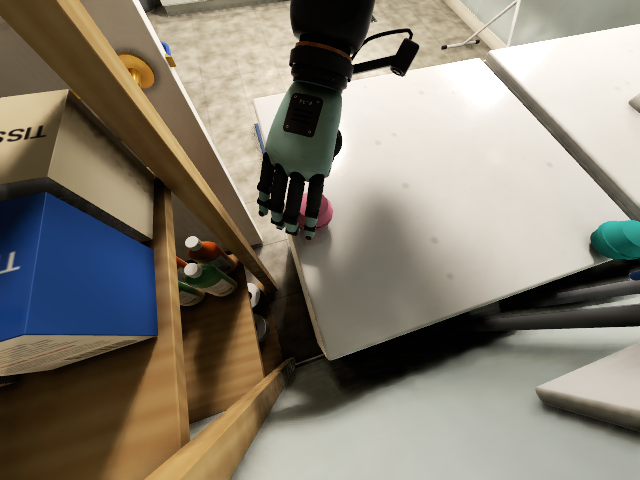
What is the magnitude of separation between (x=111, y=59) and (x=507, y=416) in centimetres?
45.2

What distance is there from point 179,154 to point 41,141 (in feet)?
0.440

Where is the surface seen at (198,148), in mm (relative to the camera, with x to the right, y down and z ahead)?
(-332, -250, 626)

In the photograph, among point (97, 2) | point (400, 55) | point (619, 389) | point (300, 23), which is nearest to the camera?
point (619, 389)

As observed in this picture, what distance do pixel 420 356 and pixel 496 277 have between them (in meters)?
0.205

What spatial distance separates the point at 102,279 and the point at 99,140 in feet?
0.509

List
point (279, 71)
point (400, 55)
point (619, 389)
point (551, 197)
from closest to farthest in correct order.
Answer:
point (619, 389), point (400, 55), point (551, 197), point (279, 71)

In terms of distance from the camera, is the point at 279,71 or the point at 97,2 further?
the point at 279,71

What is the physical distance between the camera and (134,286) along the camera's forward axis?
242 mm

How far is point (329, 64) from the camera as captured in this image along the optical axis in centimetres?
21.0

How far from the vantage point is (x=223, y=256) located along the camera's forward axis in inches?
23.78

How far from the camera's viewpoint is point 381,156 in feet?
1.503

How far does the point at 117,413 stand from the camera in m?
0.229

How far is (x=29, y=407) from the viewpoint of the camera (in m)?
0.229

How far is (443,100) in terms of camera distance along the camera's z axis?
52.8cm

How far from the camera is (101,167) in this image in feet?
0.791

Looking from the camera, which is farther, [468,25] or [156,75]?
[468,25]

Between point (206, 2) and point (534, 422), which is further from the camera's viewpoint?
point (206, 2)

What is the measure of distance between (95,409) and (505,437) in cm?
35.9

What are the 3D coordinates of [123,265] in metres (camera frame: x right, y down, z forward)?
(-0.202, 0.026, 0.235)

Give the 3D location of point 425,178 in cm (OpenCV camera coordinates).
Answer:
(20.3, -11.8, 44.0)

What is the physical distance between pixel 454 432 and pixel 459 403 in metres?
0.051

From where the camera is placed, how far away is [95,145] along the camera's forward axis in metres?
0.240
